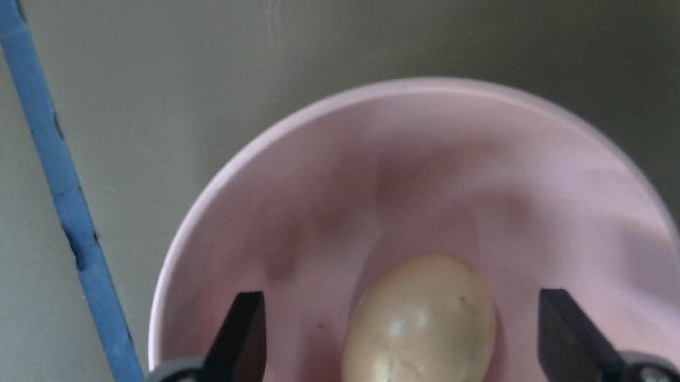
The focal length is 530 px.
wrist frame vert delta from the tool axis to the small pink bowl @ [275, 185] (centimetres; count up as positive): 4.1
TCP lateral offset to the egg @ [422, 325] (centimetres; positive means right): 0.6
lateral correction for the small pink bowl @ [275, 185]: left
